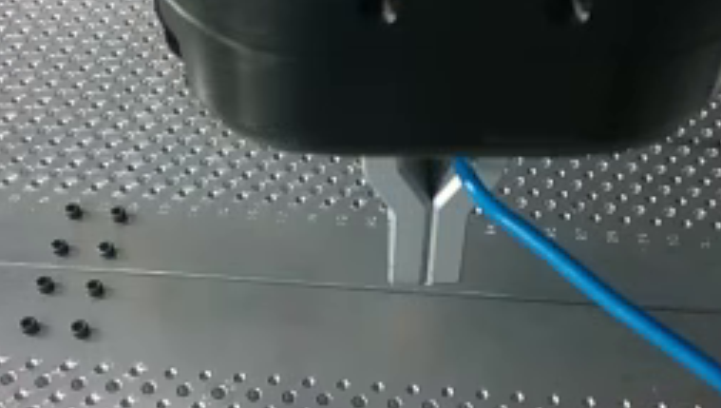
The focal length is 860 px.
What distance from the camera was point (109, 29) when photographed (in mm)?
705

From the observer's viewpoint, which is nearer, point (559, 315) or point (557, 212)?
point (559, 315)

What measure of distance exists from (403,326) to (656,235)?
0.611 ft

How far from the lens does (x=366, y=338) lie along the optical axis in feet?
1.695

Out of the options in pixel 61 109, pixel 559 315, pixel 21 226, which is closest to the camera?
pixel 559 315

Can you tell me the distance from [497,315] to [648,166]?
17.6cm

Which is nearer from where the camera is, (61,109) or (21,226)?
(21,226)

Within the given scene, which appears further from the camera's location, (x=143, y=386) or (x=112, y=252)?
(x=112, y=252)

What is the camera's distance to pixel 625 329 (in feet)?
1.722

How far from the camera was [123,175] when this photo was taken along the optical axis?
0.600 metres

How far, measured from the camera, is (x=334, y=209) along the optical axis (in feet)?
1.911

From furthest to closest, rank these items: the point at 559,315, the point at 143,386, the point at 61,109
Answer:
the point at 61,109, the point at 559,315, the point at 143,386

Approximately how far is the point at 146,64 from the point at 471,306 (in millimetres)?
326

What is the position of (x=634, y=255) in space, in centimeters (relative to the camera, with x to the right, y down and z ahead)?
(17.8, 3.3, 56.2)

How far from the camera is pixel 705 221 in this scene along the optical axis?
1.912 ft

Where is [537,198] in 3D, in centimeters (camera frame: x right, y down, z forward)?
(12.1, -0.4, 59.4)

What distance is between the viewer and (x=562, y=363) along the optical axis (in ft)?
1.666

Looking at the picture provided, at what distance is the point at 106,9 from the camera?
722mm

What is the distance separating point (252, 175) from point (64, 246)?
0.132 metres

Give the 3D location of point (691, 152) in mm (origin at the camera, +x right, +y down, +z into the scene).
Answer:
(238, -37, 625)

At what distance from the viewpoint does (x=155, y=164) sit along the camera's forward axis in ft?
1.993

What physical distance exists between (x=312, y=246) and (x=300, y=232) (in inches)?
0.57
